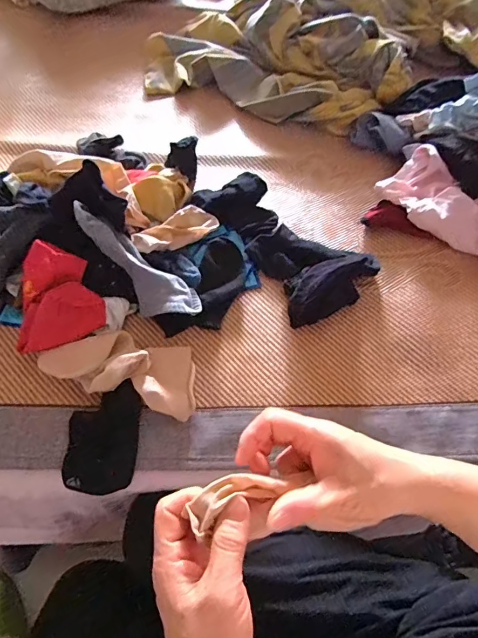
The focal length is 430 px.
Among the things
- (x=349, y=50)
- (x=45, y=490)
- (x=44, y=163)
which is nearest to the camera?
(x=45, y=490)

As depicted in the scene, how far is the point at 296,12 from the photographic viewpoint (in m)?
0.795

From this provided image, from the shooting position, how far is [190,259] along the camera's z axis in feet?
1.913

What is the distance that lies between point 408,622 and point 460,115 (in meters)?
0.654

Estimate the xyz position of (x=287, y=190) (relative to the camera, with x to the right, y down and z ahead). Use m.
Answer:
(0.078, -0.207, 0.693)

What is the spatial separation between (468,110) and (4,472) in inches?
30.79

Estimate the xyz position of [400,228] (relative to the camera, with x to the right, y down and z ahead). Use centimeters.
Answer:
(23.5, -13.2, 62.6)

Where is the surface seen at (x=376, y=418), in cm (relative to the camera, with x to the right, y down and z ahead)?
(16.1, 11.6, 50.3)

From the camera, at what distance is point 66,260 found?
512 millimetres

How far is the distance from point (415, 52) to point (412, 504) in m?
0.909

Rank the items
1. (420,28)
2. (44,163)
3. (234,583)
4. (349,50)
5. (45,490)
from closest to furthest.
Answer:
1. (234,583)
2. (45,490)
3. (44,163)
4. (349,50)
5. (420,28)

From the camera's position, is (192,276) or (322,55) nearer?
(192,276)

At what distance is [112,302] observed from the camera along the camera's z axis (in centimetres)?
54.7

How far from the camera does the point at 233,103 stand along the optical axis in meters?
0.792

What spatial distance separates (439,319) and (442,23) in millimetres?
657

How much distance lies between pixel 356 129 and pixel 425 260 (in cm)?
27.4

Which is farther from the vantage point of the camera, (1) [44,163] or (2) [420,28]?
(2) [420,28]

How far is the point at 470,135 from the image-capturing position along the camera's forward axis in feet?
2.076

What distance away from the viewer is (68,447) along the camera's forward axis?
0.479 m

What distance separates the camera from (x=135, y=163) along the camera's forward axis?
682 millimetres

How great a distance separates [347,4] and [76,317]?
78.4cm

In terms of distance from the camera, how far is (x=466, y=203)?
614 millimetres

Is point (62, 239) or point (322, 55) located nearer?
point (62, 239)
